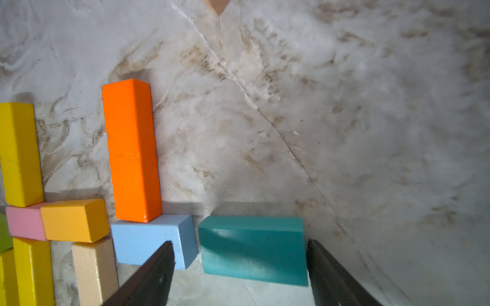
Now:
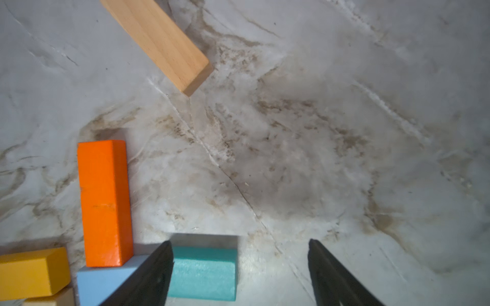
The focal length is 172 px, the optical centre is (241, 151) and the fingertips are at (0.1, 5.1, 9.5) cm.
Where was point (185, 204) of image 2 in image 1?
[215, 160]
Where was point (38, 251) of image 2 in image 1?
[82, 200]
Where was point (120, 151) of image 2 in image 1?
[141, 92]
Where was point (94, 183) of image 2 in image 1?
[118, 129]
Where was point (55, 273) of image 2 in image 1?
[93, 222]
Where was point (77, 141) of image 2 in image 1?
[103, 84]
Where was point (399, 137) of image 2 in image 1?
out of view
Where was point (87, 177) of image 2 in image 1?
[112, 123]
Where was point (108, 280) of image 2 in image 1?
[137, 235]
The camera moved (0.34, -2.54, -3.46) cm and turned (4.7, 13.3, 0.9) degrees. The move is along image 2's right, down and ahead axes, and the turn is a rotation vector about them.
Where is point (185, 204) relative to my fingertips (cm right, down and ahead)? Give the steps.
Match in image 1: (215, 160)
Lens distortion: small, but non-square pixels can throw off triangulation
Depth by eye ≈ 13.8 cm
Right of the camera ≈ -4.5 cm
Down from the camera ≈ 4.0 cm
From the fingertips = (right, down, depth) - fingertips = (-4.5, 4.0, 13.8) - (0.1, 5.1, 9.5) = (-4.6, -1.1, 4.3) cm
Between the fingers? no
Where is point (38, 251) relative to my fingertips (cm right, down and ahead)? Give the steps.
Match in image 1: (82, 200)
Lens distortion: small
Corrected for the turn = (82, 200) rotated by (-4.7, -13.3, -0.9) degrees = (-22, 238)
Shift in x = -22 - 38 = -60 px
Pixels from centre = -22 - 241 = -263 px
Depth = (focal length * move right - pixels from centre * move ahead) / shift = (172 * 0.34 - (-263) * (-3.46)) / (-60) = (58.48 - 909.98) / (-60) = -851.5 / (-60) = 14.2 cm
Right of the camera ≈ -16.8 cm
Down from the camera ≈ 7.7 cm
From the fingertips = (right, down, depth) - fingertips = (-16.8, 7.7, 14.2) - (0.1, 5.1, 9.5) = (-16.9, 2.6, 4.7) cm
Between the fingers? no
